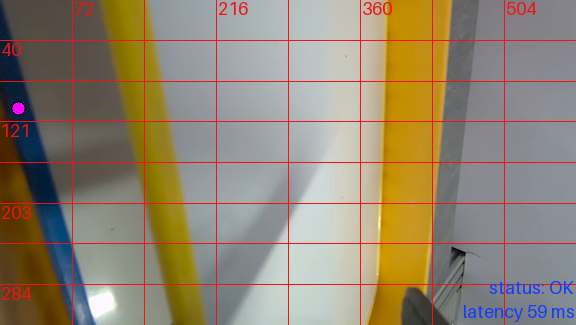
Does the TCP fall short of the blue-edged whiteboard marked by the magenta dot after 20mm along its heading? Yep.
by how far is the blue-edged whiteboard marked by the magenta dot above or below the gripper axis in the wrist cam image 47mm up.
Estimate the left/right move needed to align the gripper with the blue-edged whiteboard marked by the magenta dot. 109mm left.
